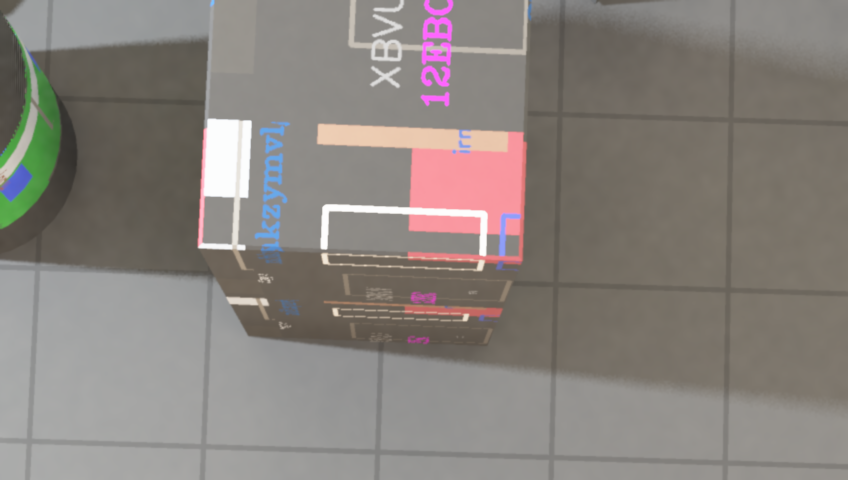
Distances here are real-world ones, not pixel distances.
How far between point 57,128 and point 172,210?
59 millimetres

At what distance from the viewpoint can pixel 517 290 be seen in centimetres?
80.0

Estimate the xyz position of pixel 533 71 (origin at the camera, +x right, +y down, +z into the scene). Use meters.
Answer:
(0.032, -0.050, 0.809)

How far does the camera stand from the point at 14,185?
0.724m

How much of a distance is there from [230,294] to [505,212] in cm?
11.6

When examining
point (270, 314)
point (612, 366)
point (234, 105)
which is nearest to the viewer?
point (234, 105)

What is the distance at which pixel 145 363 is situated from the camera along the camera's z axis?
796 millimetres

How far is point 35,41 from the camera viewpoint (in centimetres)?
80.8

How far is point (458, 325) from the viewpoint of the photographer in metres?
0.739

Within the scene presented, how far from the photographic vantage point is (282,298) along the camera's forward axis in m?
0.687

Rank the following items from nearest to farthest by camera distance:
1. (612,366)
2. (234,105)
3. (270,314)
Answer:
(234,105), (270,314), (612,366)

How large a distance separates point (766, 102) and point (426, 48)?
237 millimetres

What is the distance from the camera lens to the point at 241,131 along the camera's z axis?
0.590 metres

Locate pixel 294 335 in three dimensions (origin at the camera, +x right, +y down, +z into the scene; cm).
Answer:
(-3.7, 2.7, 78.8)

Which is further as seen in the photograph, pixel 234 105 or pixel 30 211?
pixel 30 211

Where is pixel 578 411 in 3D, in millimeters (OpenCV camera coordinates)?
(45, 50, 796)

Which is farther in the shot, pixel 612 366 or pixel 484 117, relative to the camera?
pixel 612 366

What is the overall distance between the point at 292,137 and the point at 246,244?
2.5cm

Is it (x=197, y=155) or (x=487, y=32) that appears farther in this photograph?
(x=197, y=155)

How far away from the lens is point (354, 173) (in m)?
0.590

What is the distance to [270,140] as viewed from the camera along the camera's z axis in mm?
590

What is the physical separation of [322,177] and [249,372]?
21.5cm
